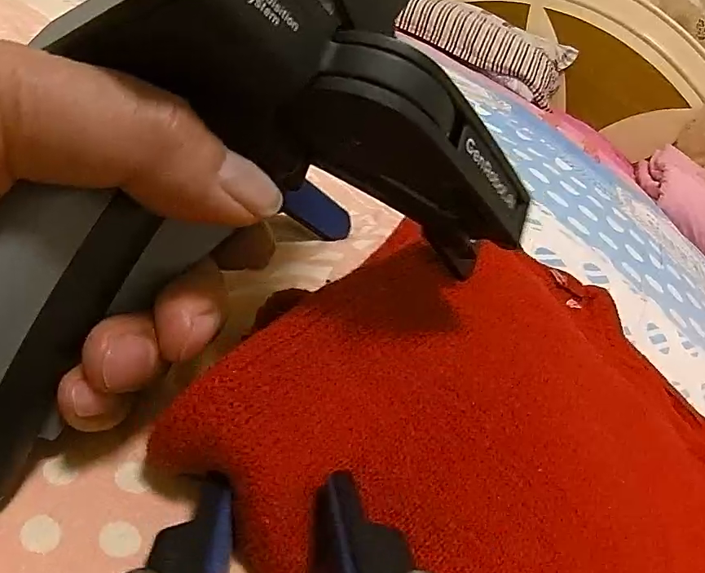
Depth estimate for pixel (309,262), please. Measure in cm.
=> Somewhere near 21.2 centimetres.
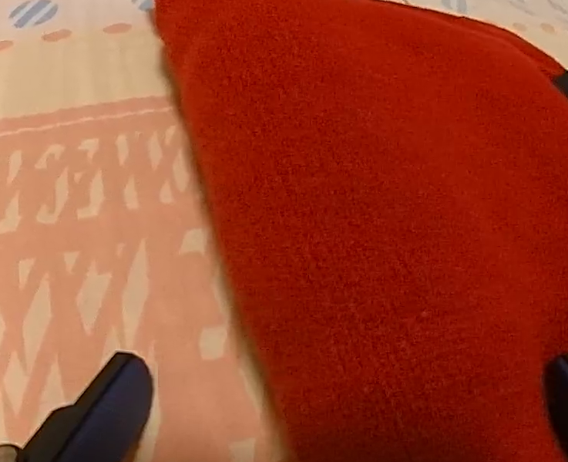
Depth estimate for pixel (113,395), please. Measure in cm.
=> Somewhere near 9.0 centimetres.
